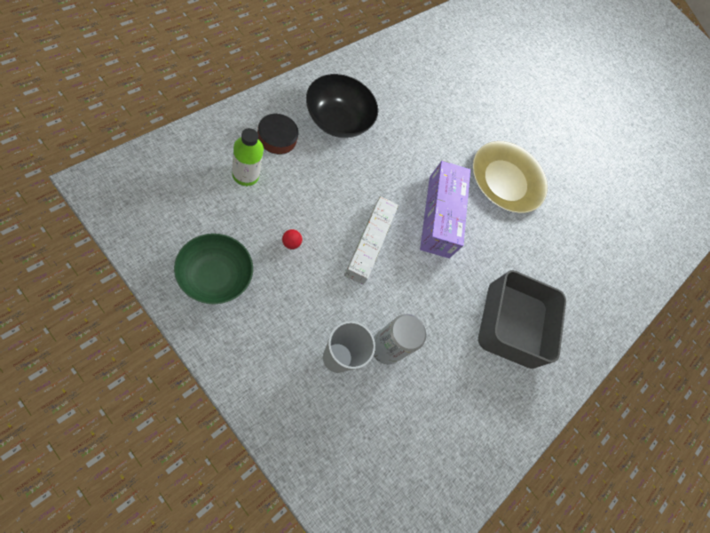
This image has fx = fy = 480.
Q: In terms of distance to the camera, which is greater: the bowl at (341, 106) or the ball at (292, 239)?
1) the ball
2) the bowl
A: 2
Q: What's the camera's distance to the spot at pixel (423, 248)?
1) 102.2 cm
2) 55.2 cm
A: 1
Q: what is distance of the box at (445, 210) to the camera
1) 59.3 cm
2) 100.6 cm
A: 2
